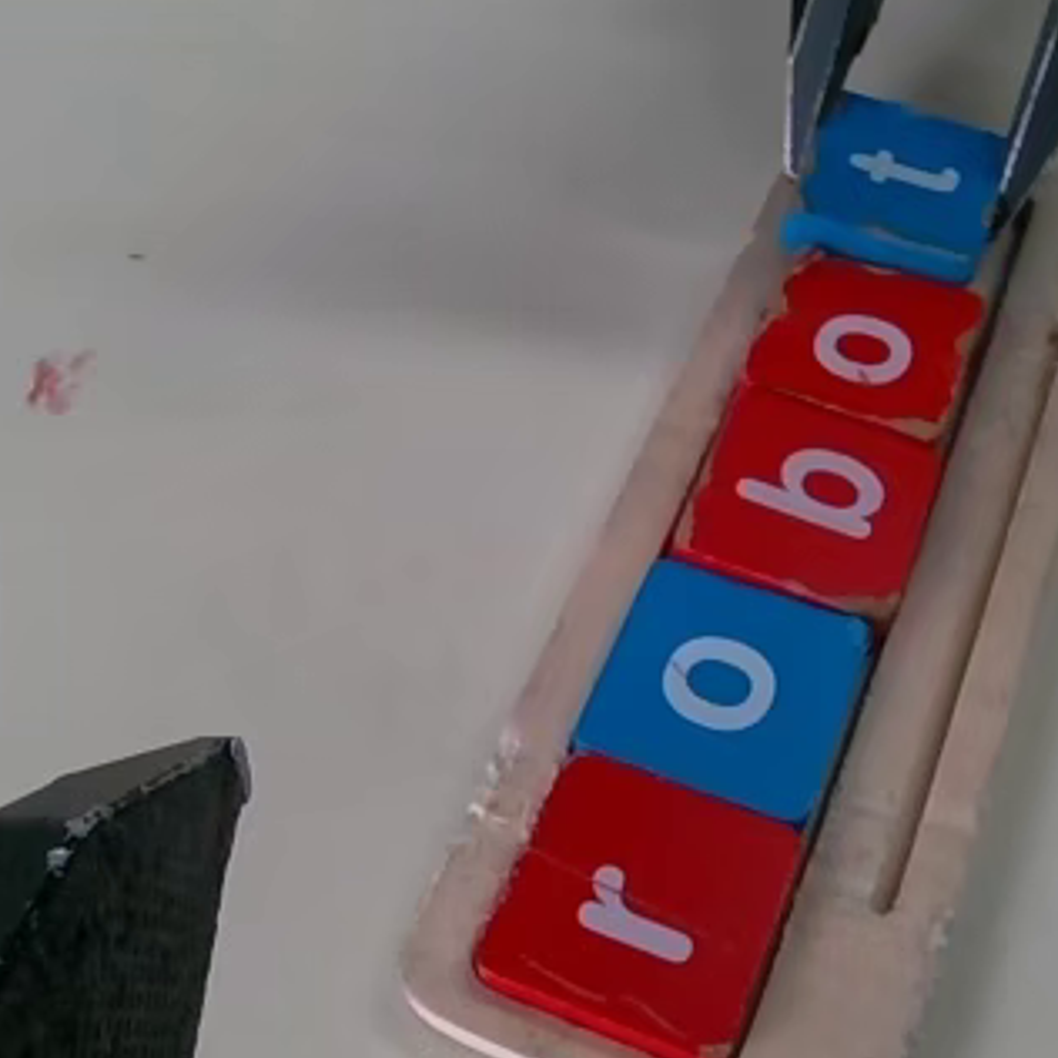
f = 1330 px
More than 5.7 cm wide: is that true of the blue tile located at x=731, y=681? Answer in JSON.

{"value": false}

From the camera, how far is the blue tile located at x=731, y=681? I need it in cm. Answer in JSON.

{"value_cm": 16.9}

